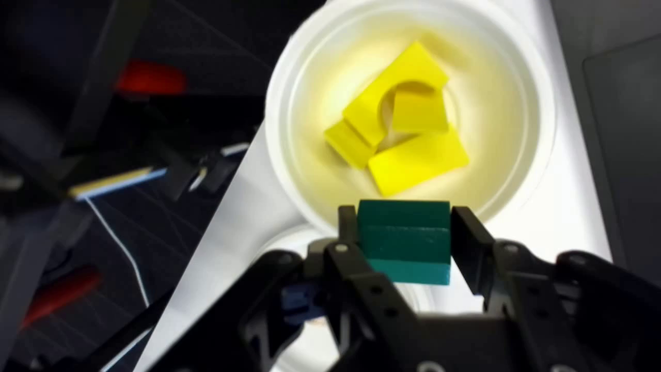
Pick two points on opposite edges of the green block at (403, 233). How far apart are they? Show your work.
Real span ≈ 3.7 cm
Edges: (402, 283), (404, 201)
Span in the image = √((404 - 402)² + (283 - 201)²) = 82 px
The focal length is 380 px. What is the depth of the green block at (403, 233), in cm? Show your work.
Depth = focal length × real span / span in the image = 380 × 3.7 / 82 = 17.1 cm
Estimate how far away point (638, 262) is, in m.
0.251
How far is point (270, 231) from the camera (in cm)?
29.5
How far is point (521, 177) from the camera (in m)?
0.205
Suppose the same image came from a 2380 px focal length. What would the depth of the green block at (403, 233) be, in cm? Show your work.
Depth = focal length × real span / span in the image = 2380 × 3.7 / 82 = 107.4 cm
